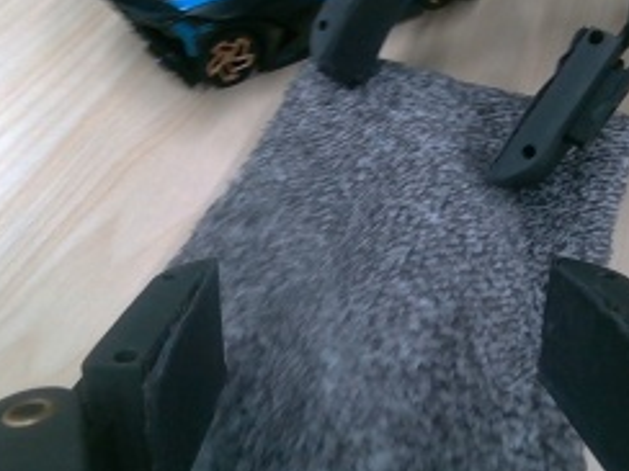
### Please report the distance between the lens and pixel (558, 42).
8.6 inches

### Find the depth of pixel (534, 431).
3.7 inches

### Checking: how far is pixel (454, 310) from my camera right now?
4.1 inches

